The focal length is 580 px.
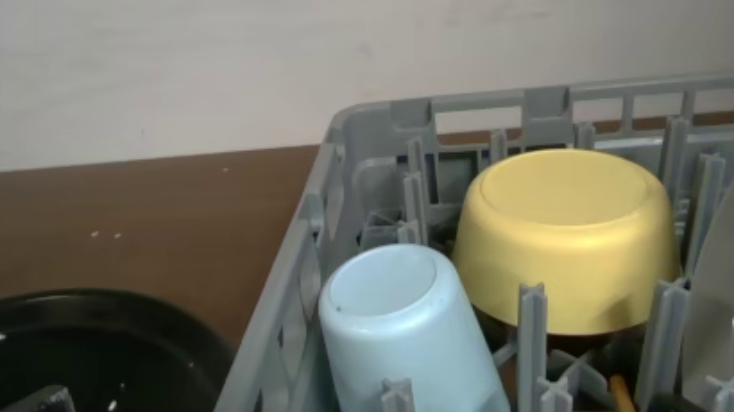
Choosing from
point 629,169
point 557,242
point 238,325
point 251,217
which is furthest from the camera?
point 251,217

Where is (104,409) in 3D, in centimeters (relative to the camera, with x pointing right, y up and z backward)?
(-15.2, -11.8, -33.2)

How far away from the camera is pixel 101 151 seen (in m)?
0.688

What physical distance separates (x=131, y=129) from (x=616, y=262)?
1.874 feet

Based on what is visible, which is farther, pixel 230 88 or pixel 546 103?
pixel 230 88

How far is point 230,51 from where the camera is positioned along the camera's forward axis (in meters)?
0.610

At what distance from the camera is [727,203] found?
0.826ft

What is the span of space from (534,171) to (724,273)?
103mm

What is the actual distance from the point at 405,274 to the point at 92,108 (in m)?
0.561

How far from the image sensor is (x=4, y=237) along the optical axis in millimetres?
552

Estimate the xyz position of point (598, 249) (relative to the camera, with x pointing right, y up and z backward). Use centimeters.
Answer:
(10.4, -2.0, -26.3)

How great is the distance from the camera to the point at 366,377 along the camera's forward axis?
0.729ft

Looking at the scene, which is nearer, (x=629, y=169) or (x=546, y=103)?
(x=629, y=169)

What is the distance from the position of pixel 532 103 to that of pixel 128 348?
0.327 meters

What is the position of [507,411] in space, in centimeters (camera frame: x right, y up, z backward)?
(6.3, -9.2, -26.1)

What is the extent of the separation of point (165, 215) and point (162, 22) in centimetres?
20.9

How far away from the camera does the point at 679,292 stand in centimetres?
22.9

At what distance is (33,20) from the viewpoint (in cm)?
61.3

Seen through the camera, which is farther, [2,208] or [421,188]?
[2,208]

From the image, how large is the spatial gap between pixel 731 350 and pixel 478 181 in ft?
0.458

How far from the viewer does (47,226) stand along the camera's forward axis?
560mm

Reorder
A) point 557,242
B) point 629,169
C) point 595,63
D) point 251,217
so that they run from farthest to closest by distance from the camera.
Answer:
1. point 595,63
2. point 251,217
3. point 629,169
4. point 557,242

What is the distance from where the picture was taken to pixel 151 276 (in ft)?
1.505
